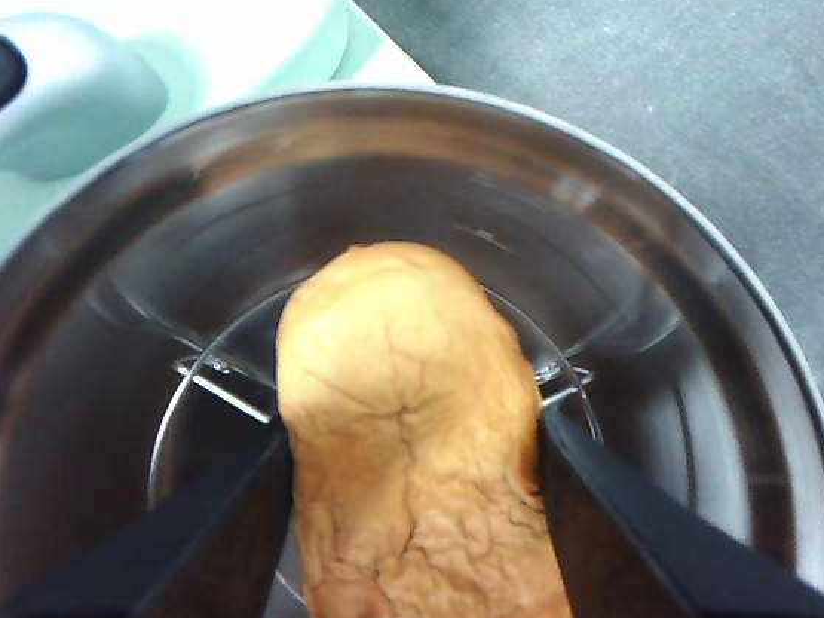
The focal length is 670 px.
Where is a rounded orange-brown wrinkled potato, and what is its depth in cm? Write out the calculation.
Pixel: (407, 389)
Edge pixels: (295, 460), (535, 427)
Size in pixels = sqrt((535 - 295)^2 + (460 - 427)^2) = 242 px
True size ≈ 4.1 cm
Distance = focal length * true size / size in pixels = 670 * 4.1 / 242 = 11.4 cm
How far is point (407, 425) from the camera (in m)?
0.111
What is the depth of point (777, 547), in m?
0.110
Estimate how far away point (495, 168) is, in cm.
12.3
